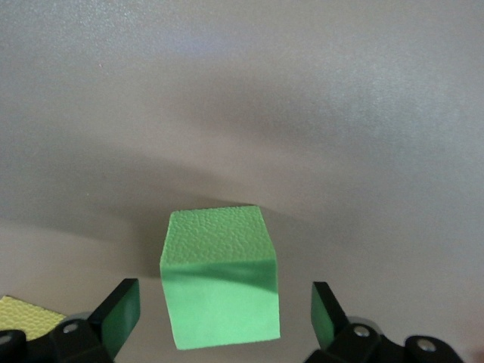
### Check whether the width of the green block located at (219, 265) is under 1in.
nope

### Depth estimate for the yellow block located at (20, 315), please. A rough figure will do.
Along the camera's viewing axis, the yellow block located at (20, 315) is 8in out.

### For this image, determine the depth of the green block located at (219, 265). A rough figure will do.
The distance from the camera to the green block located at (219, 265) is 6in.

